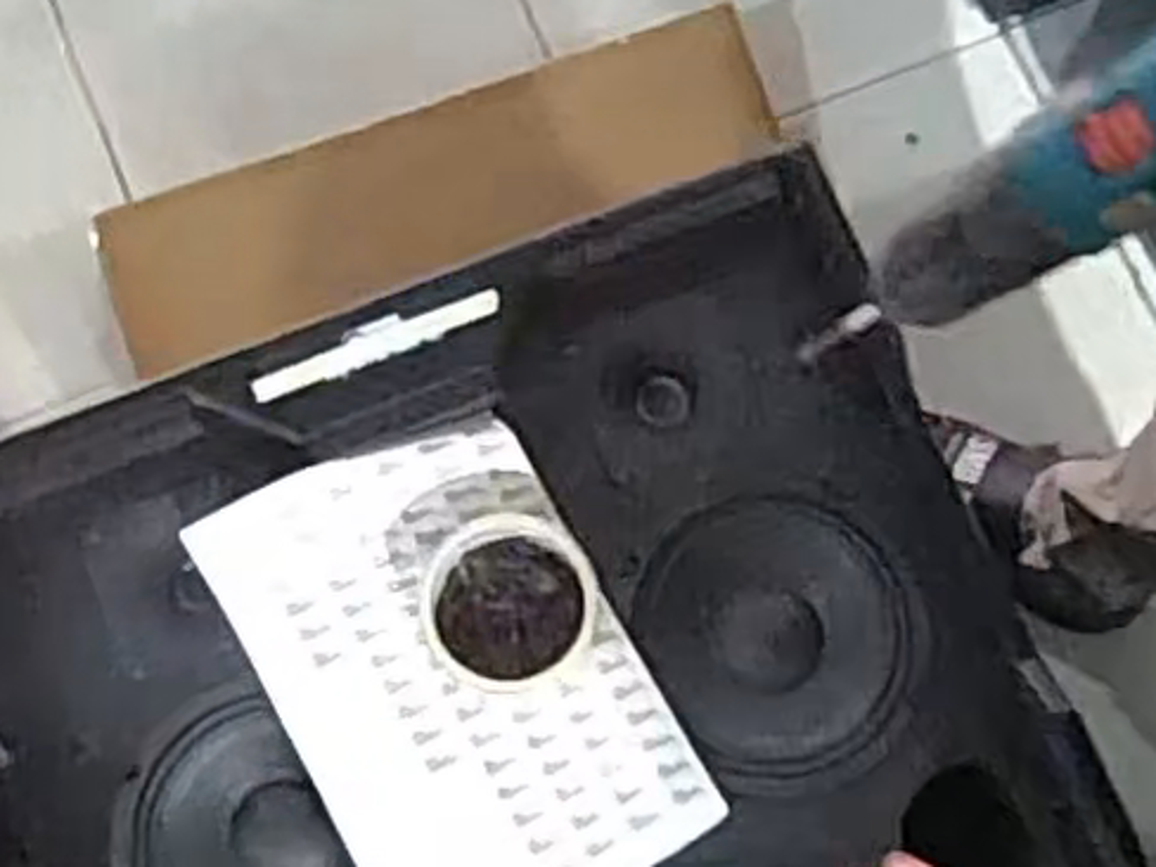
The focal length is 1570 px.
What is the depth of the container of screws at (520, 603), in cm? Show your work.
Opposite edges: (419, 603), (599, 602)
True size ≈ 9.1 cm
Size in pixels = √((599 - 419)² + (603 - 602)²) = 180 px
Distance from the camera = focal length · true size / size in pixels = 1570 · 9.1 / 180 = 79.4 cm
